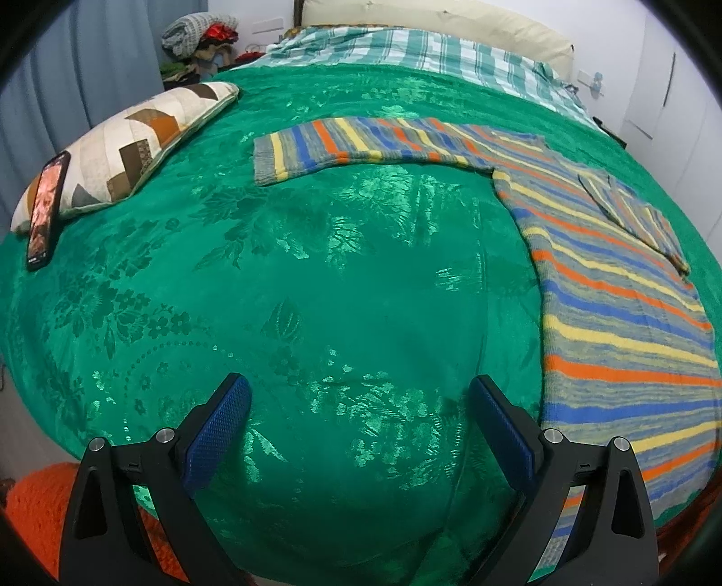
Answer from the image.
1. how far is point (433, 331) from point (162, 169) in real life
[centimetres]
33.4 cm
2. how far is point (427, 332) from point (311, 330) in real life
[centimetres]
5.6 cm
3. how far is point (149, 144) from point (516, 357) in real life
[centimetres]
40.0 cm
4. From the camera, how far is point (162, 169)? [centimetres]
24.2 cm
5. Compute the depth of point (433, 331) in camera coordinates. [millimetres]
132 mm
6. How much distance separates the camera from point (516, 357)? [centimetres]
12.6 cm
